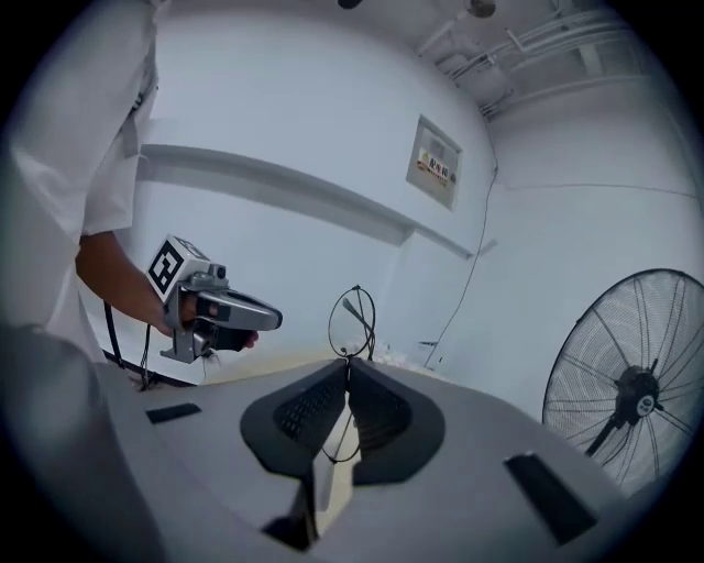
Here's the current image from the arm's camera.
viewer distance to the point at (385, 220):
1040 millimeters
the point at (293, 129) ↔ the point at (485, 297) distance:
1731 millimeters
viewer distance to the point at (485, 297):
1171 millimeters
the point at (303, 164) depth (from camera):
661 millimeters
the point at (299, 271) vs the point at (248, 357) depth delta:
415 millimeters
